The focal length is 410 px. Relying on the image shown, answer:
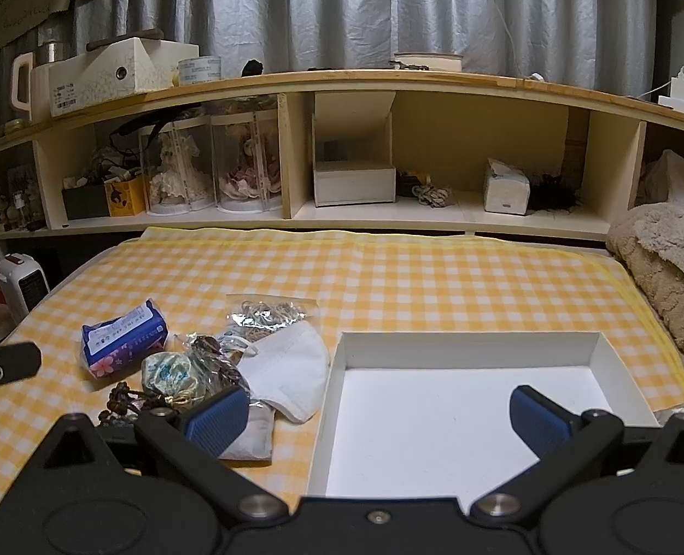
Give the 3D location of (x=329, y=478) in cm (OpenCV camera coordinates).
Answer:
(-1.4, 18.1, 33.6)

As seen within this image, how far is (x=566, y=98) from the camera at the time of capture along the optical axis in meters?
0.600

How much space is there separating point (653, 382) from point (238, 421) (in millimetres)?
511

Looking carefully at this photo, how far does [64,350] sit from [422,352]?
493 mm

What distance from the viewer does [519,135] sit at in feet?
2.859

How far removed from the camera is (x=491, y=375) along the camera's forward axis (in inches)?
17.22

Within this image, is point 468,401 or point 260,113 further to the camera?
point 260,113

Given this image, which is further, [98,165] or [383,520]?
[98,165]

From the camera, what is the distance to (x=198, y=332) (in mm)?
531

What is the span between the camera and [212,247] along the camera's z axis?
2.429ft

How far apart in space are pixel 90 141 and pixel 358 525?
1.270 m

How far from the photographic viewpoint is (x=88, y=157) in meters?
0.985

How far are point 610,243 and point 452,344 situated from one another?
47.7 cm

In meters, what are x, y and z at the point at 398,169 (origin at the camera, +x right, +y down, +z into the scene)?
(0.133, -0.259, 0.944)

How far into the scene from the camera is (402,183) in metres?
0.897

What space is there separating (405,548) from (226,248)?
0.735 m

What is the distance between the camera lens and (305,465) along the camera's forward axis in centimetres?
35.3

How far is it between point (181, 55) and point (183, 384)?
776mm

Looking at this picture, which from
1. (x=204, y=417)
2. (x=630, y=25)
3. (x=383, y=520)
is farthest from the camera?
(x=630, y=25)

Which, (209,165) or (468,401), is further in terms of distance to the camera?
(209,165)

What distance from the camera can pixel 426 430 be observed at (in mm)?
378

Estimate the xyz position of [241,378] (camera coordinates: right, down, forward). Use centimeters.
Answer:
(-11.1, 10.9, 42.6)

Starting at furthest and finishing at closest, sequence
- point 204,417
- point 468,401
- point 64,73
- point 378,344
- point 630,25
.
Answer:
1. point 630,25
2. point 64,73
3. point 378,344
4. point 468,401
5. point 204,417
